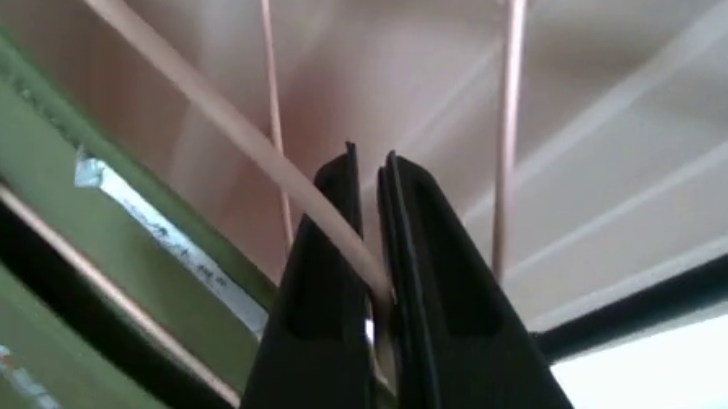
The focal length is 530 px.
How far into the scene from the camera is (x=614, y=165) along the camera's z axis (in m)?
0.672

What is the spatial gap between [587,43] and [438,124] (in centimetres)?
15.8

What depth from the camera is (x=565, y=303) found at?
108.1 centimetres

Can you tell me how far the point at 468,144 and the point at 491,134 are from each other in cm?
2.7

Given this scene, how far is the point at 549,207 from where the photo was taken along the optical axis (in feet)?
2.448

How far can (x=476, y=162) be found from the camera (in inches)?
24.64

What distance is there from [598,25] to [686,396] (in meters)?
0.797

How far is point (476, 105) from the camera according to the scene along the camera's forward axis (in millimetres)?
532

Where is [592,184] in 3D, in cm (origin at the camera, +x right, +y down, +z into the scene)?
(30.0, -2.6, 71.3)

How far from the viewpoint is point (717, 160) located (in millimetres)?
681

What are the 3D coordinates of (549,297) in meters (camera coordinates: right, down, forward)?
(0.365, 0.183, 1.066)

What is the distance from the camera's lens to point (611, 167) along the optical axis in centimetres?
67.5

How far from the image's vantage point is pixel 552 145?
612 millimetres

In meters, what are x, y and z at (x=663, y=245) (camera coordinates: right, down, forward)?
(0.478, 0.065, 0.870)

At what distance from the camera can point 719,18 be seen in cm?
45.5
